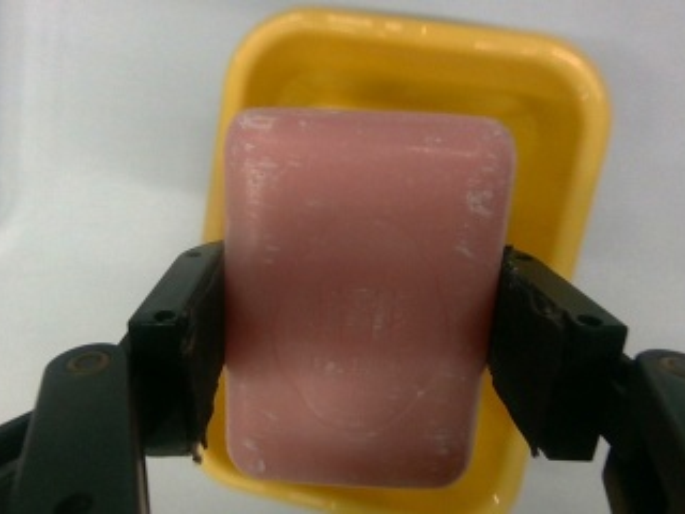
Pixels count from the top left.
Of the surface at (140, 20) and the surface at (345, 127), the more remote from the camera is the surface at (140, 20).
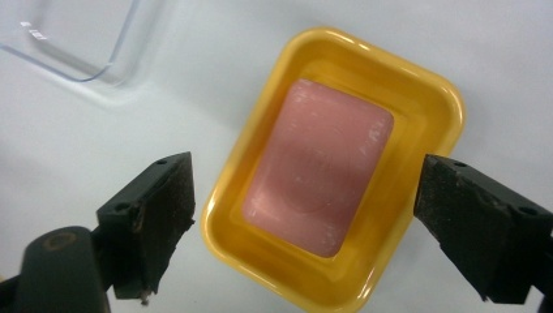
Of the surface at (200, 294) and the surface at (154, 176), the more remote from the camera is the surface at (200, 294).
